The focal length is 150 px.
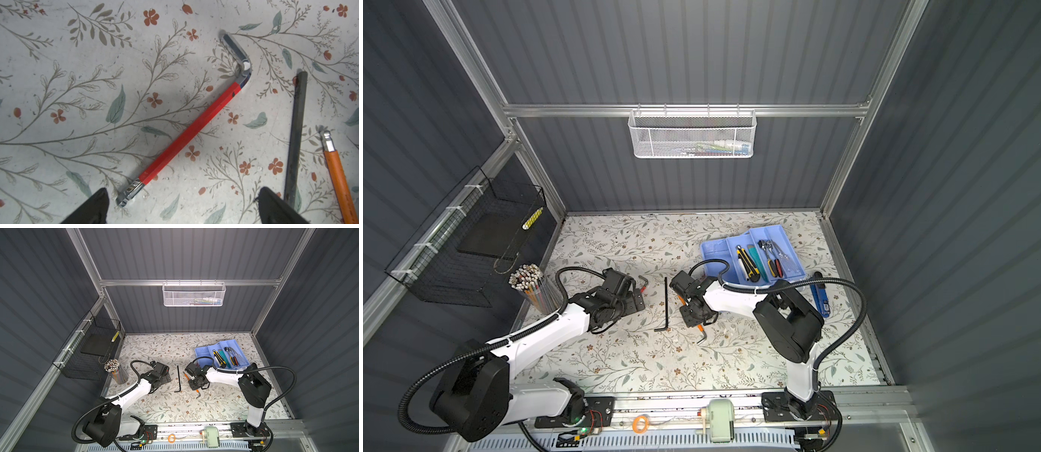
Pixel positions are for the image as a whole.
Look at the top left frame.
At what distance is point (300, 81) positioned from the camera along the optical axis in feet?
0.543

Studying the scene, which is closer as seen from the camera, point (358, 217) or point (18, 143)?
point (18, 143)

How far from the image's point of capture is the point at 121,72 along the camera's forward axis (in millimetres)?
150

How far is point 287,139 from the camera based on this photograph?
0.167 meters

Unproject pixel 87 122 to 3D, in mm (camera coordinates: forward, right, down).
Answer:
(144, -86, 9)

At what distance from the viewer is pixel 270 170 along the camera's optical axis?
163 mm

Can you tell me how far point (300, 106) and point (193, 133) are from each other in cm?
12.4

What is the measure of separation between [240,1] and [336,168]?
0.202 m

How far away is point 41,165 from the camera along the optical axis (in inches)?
5.43

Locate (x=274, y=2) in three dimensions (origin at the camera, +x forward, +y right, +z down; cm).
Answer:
(17.2, 11.1, -12.0)

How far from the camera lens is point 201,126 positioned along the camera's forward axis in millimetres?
147

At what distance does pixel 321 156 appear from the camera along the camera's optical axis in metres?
0.171

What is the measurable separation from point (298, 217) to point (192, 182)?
9.6cm

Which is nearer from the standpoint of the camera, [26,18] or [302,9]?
[26,18]

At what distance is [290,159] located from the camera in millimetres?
162

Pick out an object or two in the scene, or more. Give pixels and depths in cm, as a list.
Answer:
- red hex key (189, 133): 14.5 cm

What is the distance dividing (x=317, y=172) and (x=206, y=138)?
0.135 metres
